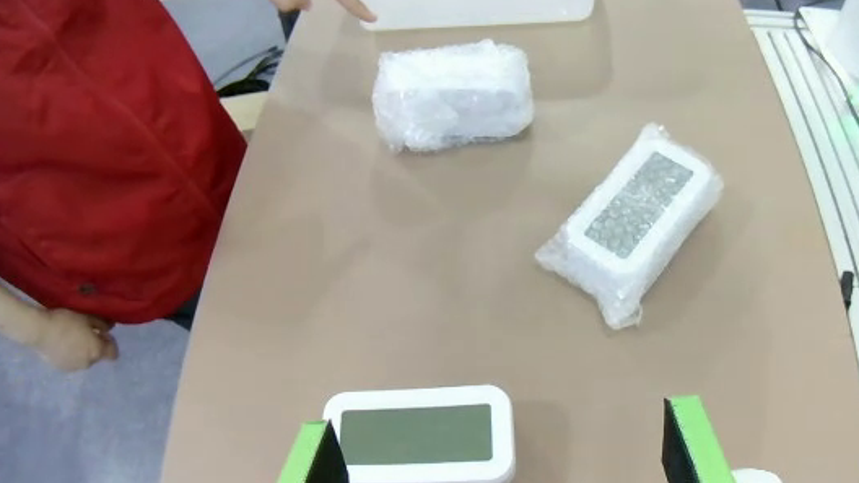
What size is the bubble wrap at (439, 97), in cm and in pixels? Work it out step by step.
Physical size ≈ 14.8 cm
Endpoints: (375, 105), (530, 87)
Apparent size = √((530 - 375)² + (105 - 87)²) = 156 px
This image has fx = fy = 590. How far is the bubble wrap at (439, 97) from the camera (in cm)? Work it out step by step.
Distance from the camera = focal length · physical size / apparent size = 590 · 14.8 / 156 = 56.0 cm
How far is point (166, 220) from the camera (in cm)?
60.0
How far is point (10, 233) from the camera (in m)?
0.463
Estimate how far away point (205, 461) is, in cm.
43.9
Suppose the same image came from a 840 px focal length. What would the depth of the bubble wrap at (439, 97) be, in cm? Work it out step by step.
Distance from the camera = focal length · physical size / apparent size = 840 · 14.8 / 156 = 79.7 cm
